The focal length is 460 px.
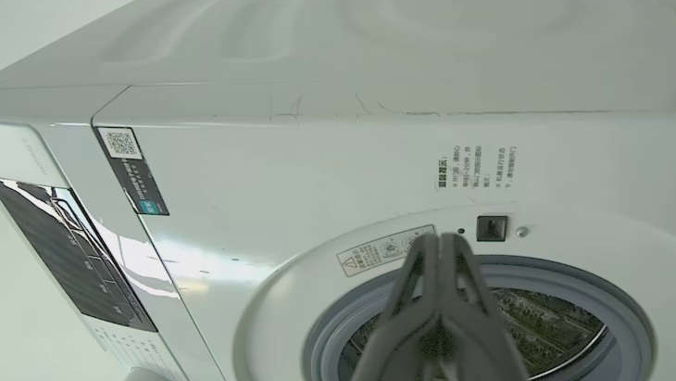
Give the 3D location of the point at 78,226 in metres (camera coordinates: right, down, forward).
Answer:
(-0.183, 0.027, 0.365)

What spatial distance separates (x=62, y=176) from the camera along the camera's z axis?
13.20 inches

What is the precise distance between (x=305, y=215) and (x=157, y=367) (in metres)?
0.270

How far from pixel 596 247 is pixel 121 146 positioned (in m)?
0.330

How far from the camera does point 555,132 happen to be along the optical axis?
9.69 inches

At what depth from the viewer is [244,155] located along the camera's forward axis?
29.6 centimetres

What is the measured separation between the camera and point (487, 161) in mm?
265

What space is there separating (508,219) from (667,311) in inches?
7.21

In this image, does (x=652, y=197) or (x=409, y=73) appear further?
(x=409, y=73)

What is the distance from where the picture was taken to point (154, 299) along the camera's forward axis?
40.0cm

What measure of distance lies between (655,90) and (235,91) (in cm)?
26.5

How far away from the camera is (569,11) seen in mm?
413

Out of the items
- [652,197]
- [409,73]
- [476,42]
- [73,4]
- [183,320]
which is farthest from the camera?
[73,4]

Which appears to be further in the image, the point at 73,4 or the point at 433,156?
the point at 73,4

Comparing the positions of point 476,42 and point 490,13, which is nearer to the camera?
point 476,42

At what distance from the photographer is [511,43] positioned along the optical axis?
0.349 m

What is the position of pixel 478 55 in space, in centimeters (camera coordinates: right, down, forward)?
(10.3, -10.1, 32.9)

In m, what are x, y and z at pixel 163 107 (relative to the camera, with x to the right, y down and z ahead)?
(-0.103, -0.049, 0.306)

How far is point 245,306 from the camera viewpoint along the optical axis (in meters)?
0.382

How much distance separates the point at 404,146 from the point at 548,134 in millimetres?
85

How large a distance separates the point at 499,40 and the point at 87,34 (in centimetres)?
35.3

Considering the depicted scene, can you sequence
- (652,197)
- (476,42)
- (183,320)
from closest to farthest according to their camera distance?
1. (652,197)
2. (476,42)
3. (183,320)

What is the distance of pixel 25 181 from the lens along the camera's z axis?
1.155 feet
